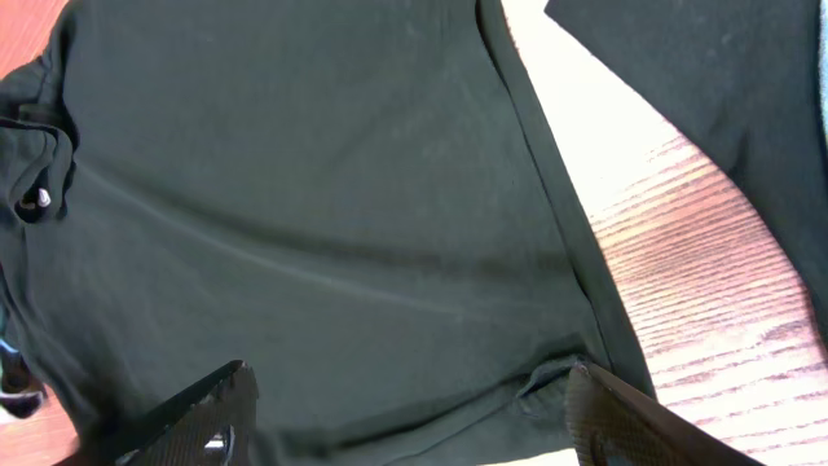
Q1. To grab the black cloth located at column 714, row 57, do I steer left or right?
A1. right

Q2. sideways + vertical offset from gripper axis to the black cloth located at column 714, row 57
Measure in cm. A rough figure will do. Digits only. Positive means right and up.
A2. 12, 7

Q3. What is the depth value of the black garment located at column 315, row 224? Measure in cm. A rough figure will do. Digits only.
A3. 28

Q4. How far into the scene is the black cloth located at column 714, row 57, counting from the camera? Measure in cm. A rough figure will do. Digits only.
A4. 17

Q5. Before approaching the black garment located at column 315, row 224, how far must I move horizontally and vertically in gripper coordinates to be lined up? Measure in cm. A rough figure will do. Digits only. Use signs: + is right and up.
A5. -6, -4

